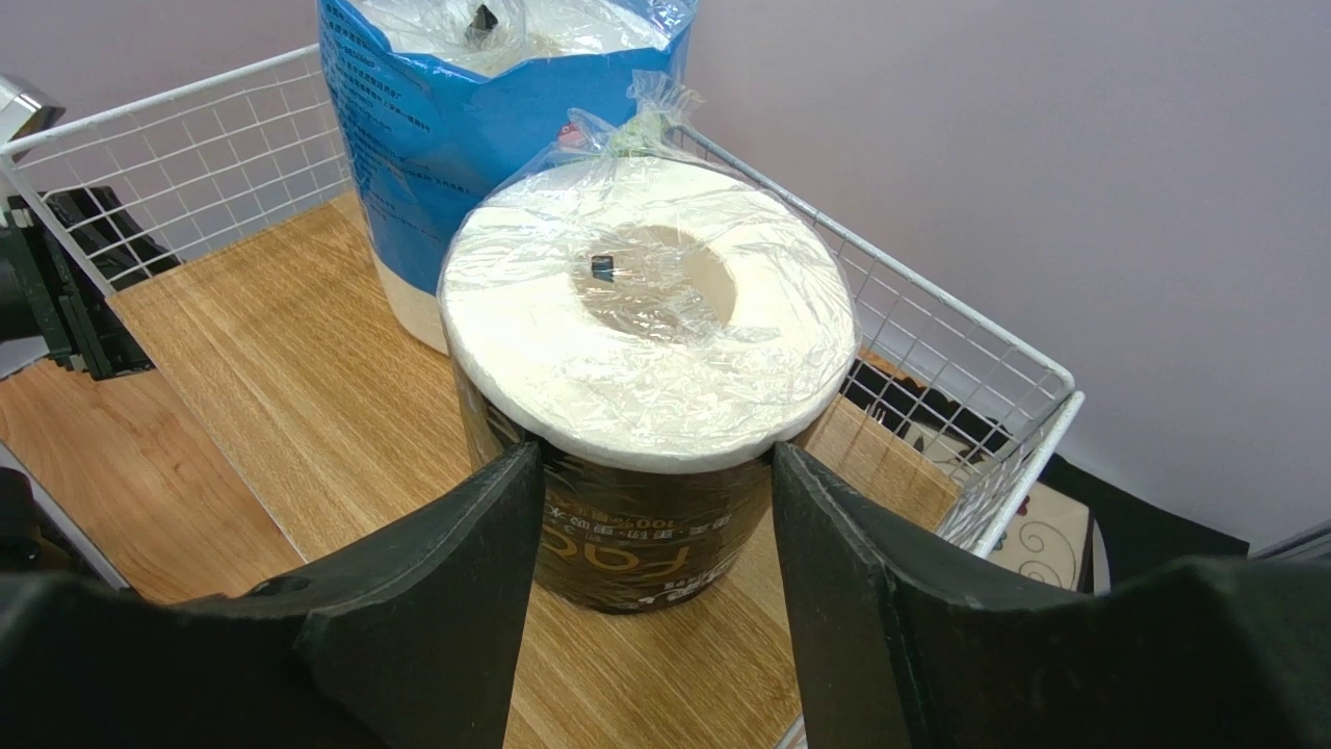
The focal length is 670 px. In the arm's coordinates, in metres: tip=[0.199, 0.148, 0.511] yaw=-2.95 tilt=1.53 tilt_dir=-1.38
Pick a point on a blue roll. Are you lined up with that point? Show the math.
Blue roll: at (469, 126)
Spot straight below the gripper: (653, 449)
Error right in the picture: about -0.051 m
Error up in the picture: about 0.078 m
Picture right, in the arm's axes = (cos(yaw), sin(yaw)) = (cos(-2.95), sin(-2.95)) = (-0.982, -0.190)
Picture up, in the arm's axes = (-sin(yaw), cos(yaw)) = (0.190, -0.982)
Move = error right * picture right + error up * picture up = -0.051 * (-0.982, -0.190) + 0.078 * (0.190, -0.982) = (0.065, -0.067) m
Goal = tip + move = (0.199, 0.148) + (0.065, -0.067) = (0.264, 0.081) m
Distance to move = sqrt(0.065^2 + (-0.067)^2) = 0.093 m
Lined up (within 0.02 m)? 0.093 >= 0.02, so no
